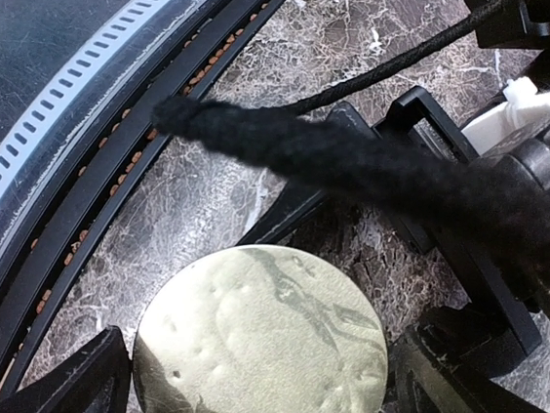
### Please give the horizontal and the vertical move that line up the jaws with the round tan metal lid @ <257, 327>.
left by 0.1 cm, up by 0.6 cm

